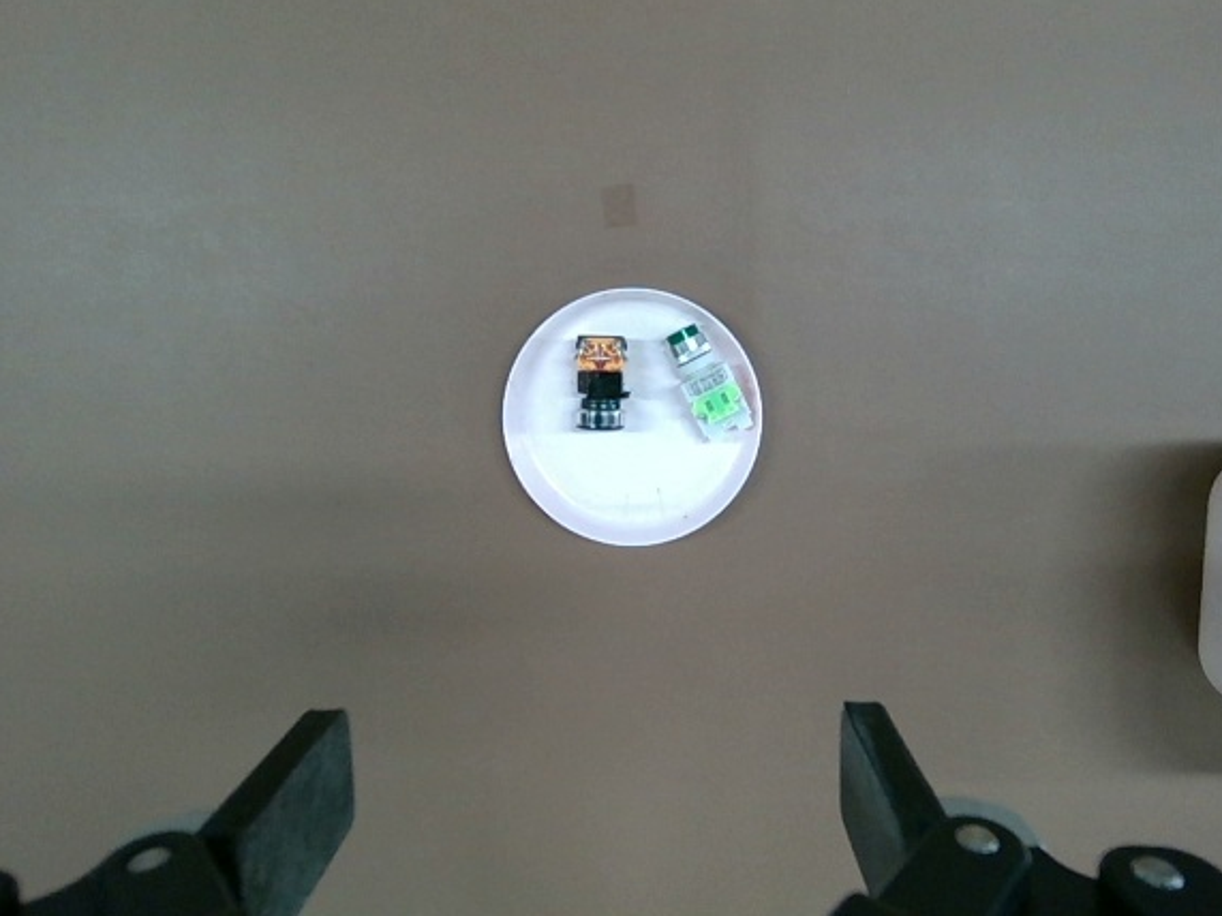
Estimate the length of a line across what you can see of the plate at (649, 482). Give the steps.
Physical span ≈ 18.5 cm
Opposite edges: (633, 287), (633, 544)
Span in the image = 544 − 287 = 257 px
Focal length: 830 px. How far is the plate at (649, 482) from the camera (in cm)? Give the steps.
Distance from the camera = focal length × physical span / span in the image = 830 × 18.5 / 257 = 59.7 cm
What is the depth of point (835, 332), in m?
0.598
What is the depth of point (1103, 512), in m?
0.610
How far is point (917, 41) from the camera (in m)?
0.577
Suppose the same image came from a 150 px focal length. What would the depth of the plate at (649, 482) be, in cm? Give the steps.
Distance from the camera = focal length × physical span / span in the image = 150 × 18.5 / 257 = 10.8 cm
